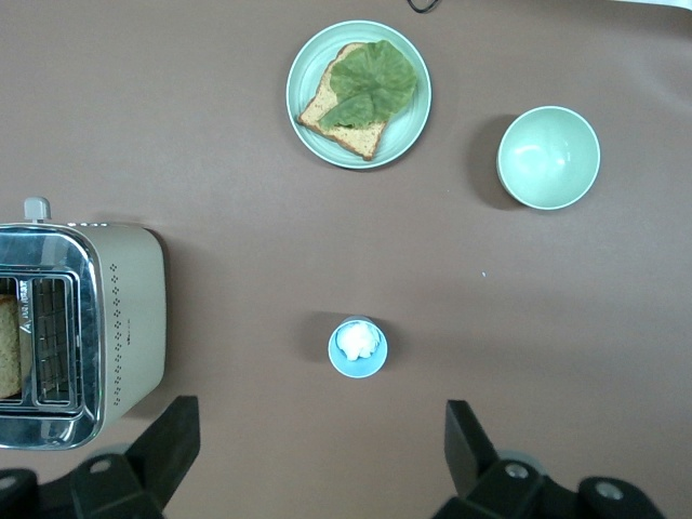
Determine how far the end effector tips are from the grey-blue cup located at [358, 349].
A. 0.23 m
B. 0.12 m
C. 0.43 m
Answer: C
